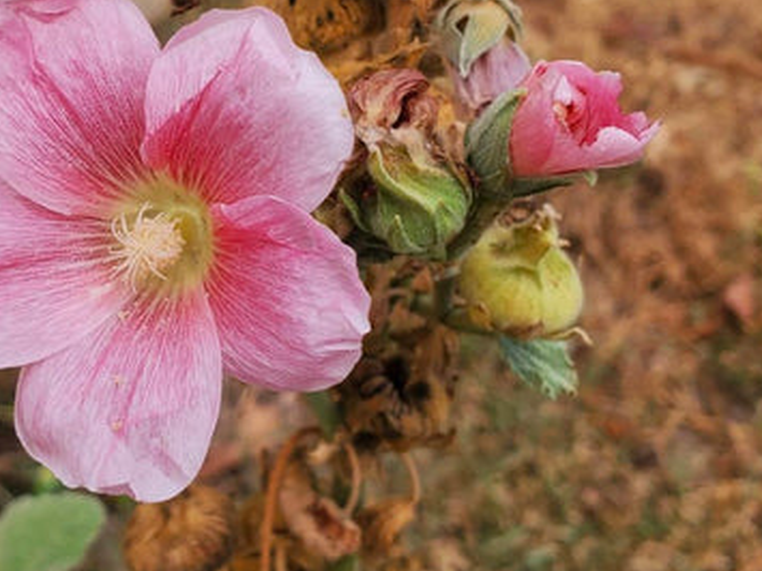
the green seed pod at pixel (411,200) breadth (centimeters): 2
